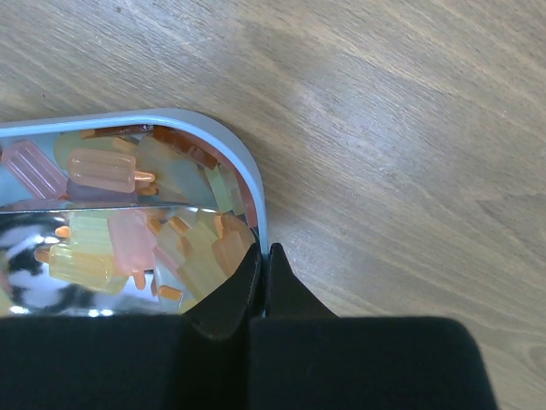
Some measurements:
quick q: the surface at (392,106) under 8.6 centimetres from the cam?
no
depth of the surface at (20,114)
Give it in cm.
15.7 centimetres
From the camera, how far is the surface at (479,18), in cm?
14.6 centimetres
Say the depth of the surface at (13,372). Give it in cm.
3.2 centimetres
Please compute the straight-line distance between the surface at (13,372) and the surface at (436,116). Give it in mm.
167 millimetres
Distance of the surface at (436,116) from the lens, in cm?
15.9 centimetres
